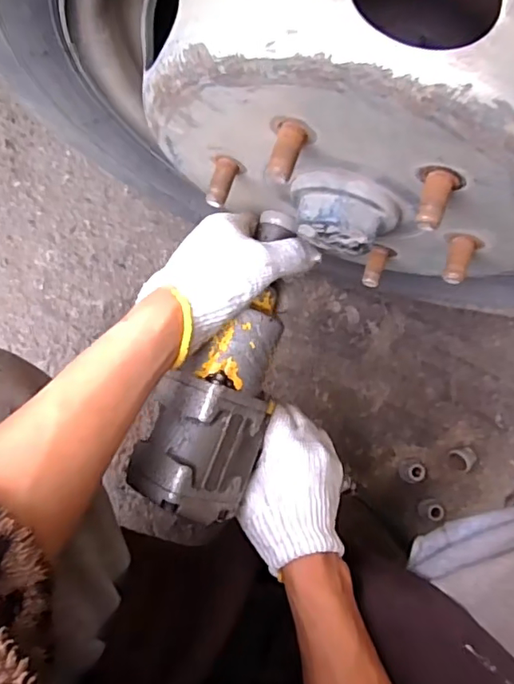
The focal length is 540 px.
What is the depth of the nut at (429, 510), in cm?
69.9
